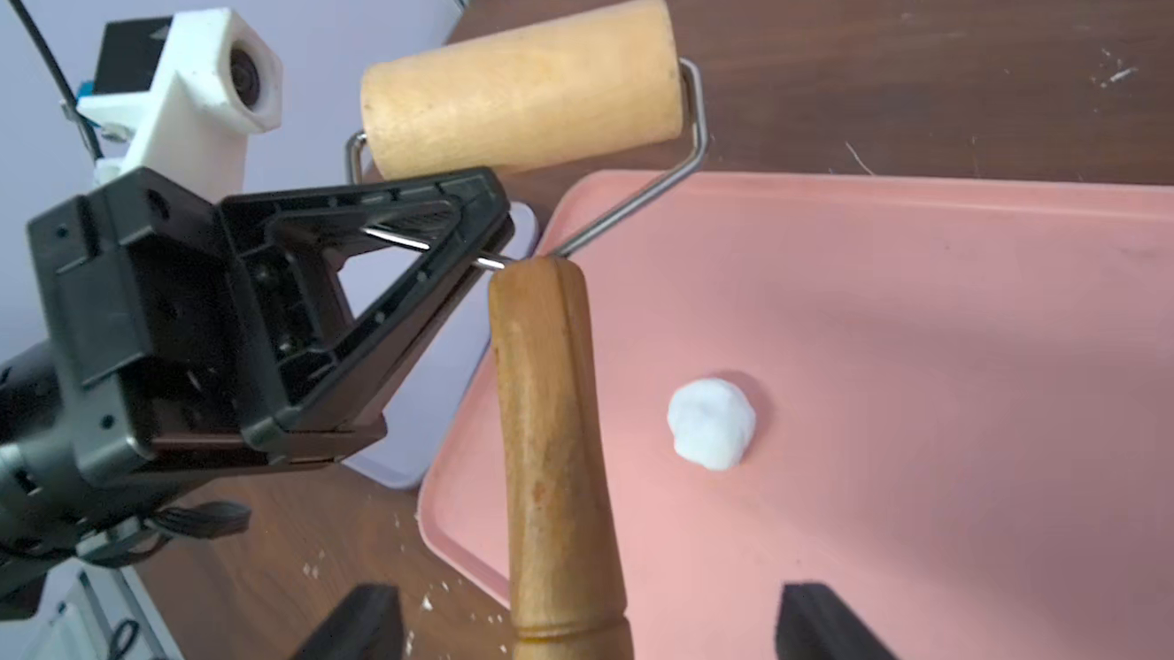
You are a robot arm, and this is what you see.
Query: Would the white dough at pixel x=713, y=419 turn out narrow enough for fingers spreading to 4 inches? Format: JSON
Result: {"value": true}
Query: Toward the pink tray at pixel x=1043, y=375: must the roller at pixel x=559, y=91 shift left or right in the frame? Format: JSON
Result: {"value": "right"}
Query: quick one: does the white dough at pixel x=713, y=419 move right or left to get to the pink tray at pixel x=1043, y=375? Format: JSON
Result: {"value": "right"}
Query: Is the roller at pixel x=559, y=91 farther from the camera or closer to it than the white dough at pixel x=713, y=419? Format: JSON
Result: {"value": "closer"}
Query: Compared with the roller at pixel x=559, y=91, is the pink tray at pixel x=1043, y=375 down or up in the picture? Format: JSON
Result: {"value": "down"}
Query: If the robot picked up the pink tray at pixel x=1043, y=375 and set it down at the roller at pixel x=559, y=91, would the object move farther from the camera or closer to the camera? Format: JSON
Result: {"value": "closer"}
